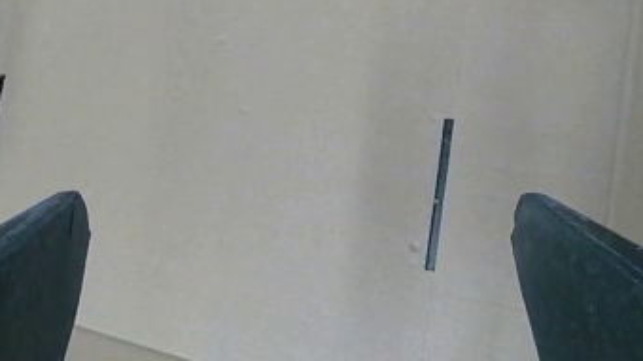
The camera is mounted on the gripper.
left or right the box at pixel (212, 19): left
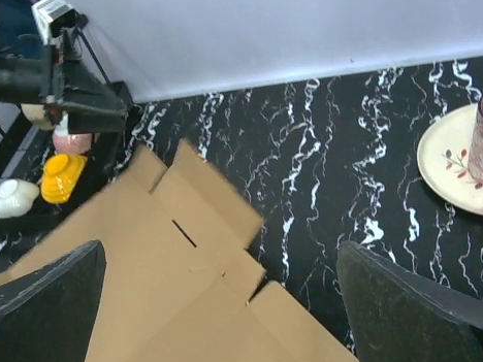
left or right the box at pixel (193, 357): left
